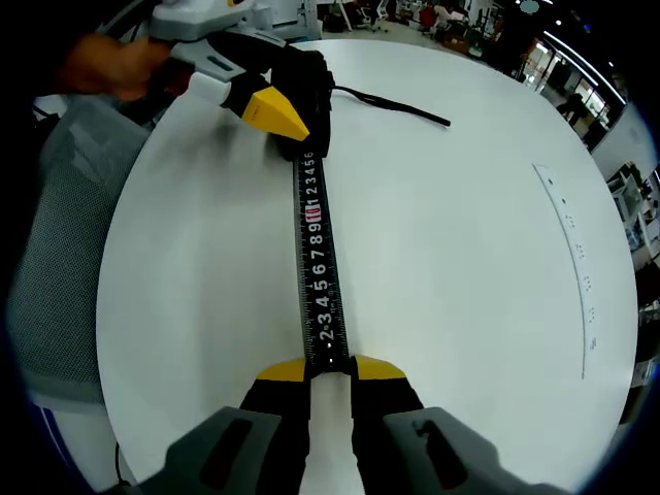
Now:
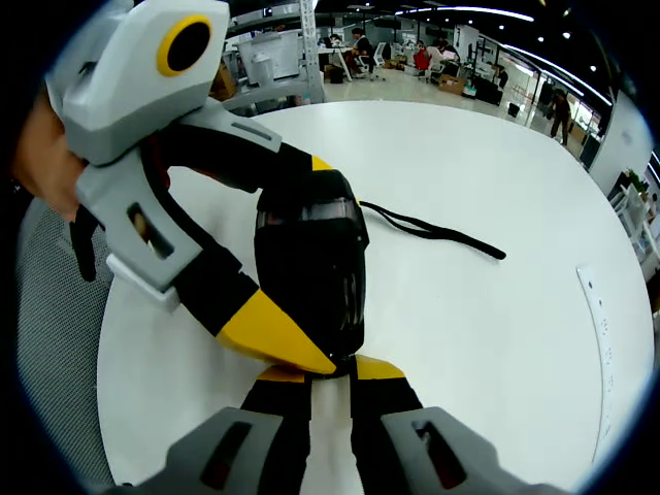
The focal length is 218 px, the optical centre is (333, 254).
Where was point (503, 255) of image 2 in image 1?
[449, 122]
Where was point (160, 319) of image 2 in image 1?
[180, 168]
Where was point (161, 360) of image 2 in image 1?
[176, 192]
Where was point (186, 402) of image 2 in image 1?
[192, 213]
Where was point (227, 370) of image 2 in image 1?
[233, 178]
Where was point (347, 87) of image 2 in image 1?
[346, 35]
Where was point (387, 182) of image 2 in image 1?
[361, 82]
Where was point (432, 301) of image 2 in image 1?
[387, 137]
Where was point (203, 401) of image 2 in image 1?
[208, 206]
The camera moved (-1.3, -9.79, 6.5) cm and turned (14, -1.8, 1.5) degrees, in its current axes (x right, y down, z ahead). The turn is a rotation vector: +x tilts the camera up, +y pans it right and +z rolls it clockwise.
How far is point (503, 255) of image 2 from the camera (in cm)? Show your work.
Match in image 1: (449, 122)
Lens distortion: too large to triangulate
Depth by eye ≈ 14.0 cm
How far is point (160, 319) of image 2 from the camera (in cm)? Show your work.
Match in image 1: (180, 168)
Lens distortion: too large to triangulate
Depth by eye ≈ 13.7 cm
